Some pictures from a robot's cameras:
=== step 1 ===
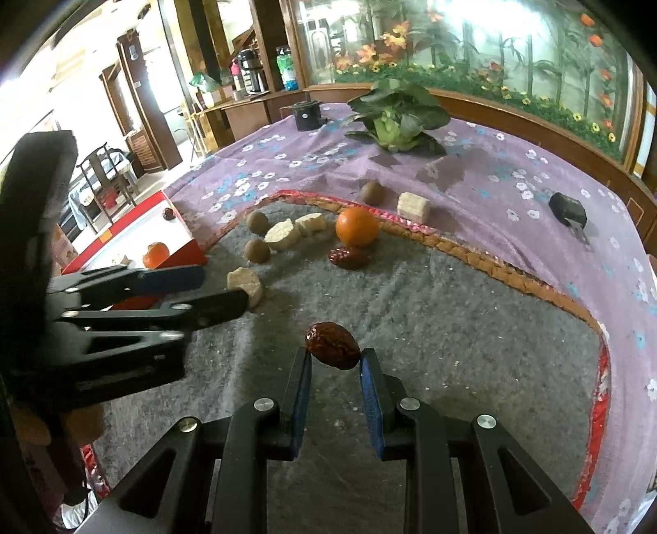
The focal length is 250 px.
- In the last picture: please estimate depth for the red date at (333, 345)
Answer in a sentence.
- The z-distance from the camera to the red date at (333, 345) is 114 mm.
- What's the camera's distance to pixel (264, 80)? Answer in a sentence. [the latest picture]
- The camera sees pixel (264, 80) at a depth of 1237 mm.
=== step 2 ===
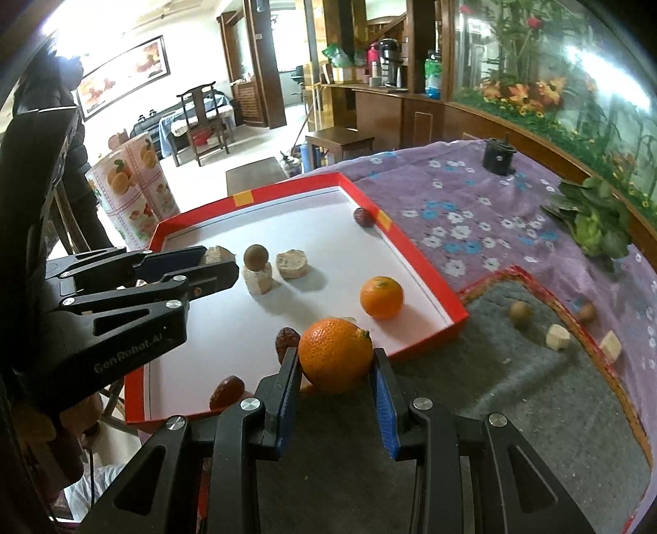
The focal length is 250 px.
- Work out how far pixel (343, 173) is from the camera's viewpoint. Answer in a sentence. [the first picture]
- The picture puts pixel (343, 173) at a depth of 286 mm.
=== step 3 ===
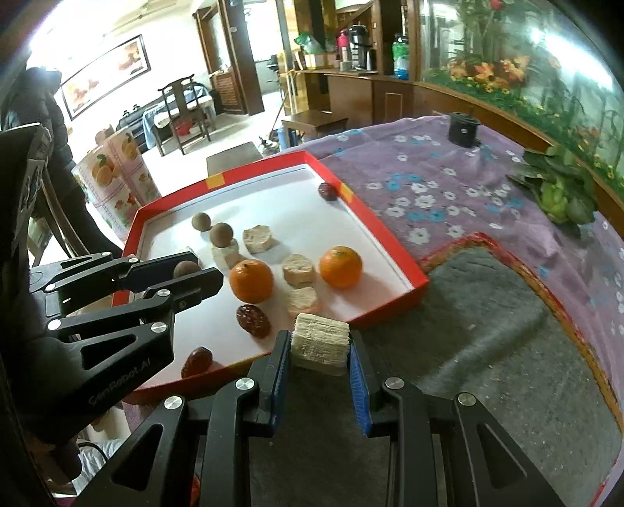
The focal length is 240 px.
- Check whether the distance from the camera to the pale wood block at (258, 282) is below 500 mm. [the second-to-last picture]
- Yes
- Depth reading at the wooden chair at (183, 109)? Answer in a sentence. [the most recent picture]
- Looking through the camera, the wooden chair at (183, 109) is about 2005 mm away.
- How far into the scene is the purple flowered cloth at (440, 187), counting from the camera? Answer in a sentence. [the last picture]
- By my estimate, the purple flowered cloth at (440, 187) is 285 mm from the camera.
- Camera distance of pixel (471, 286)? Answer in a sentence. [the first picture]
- The camera is separated from pixel (471, 286) by 177 mm.
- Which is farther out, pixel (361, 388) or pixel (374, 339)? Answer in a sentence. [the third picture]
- Comparing pixel (374, 339) and pixel (361, 388), the more distant object is pixel (374, 339).
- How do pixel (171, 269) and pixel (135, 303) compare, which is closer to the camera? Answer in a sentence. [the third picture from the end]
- Between pixel (171, 269) and pixel (135, 303), the lens is nearest to pixel (171, 269).
